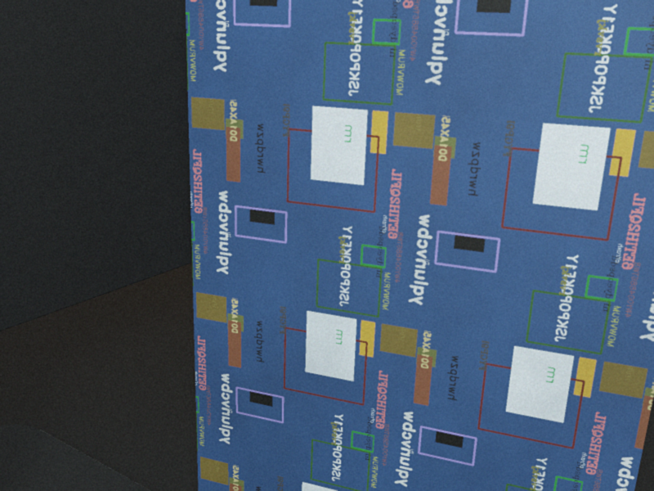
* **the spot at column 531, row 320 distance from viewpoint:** 25.1 cm
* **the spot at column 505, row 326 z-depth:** 25.5 cm
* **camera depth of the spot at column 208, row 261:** 28.9 cm
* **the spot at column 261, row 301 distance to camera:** 28.6 cm
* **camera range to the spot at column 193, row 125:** 27.4 cm
